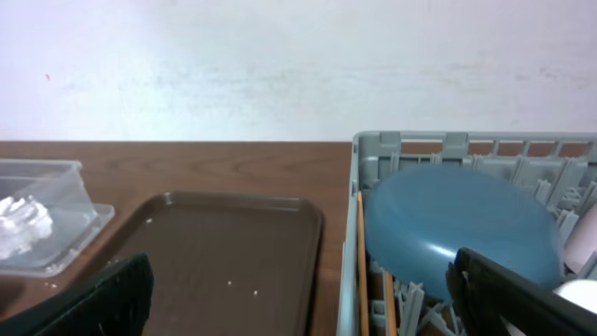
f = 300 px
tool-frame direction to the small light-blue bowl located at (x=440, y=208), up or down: Down
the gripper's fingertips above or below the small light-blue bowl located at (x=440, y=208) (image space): Below
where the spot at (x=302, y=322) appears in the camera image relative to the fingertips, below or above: Below
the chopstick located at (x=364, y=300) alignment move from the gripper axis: Right: 6.2 cm and down: 15.5 cm
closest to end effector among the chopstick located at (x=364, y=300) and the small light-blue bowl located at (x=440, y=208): The chopstick
